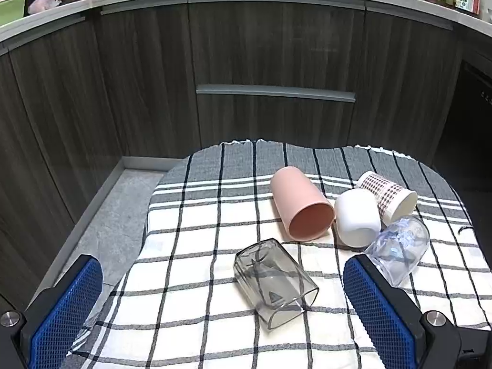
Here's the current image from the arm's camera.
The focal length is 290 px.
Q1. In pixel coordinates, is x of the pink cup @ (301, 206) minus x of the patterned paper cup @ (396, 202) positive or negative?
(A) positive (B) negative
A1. B

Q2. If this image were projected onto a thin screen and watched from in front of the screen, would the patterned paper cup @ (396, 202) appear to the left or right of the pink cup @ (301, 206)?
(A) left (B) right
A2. B

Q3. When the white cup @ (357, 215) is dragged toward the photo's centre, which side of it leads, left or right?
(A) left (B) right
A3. A

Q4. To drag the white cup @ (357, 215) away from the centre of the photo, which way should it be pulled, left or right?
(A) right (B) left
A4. A

